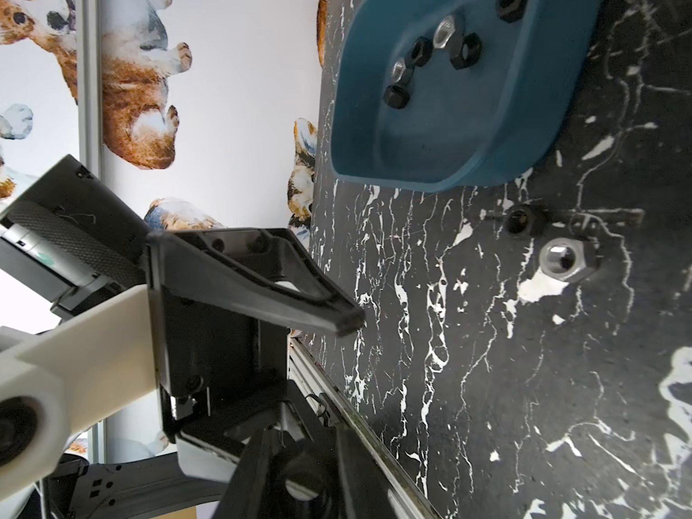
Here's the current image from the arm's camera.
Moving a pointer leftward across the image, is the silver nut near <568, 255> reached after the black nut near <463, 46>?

No.

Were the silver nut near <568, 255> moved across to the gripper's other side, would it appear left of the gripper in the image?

Yes.

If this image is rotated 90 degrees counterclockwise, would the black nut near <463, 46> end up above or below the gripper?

Above.

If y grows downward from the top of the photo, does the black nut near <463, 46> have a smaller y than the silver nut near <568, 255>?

Yes.

